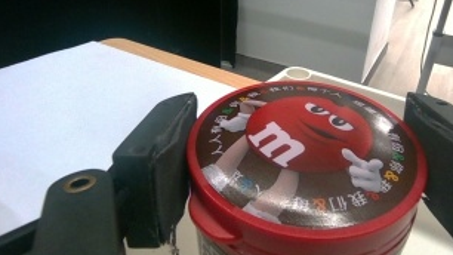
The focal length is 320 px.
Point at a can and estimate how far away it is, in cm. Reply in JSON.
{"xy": [305, 157], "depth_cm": 7.0}
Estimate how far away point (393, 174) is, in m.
0.07
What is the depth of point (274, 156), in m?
0.07
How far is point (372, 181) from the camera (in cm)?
6.7
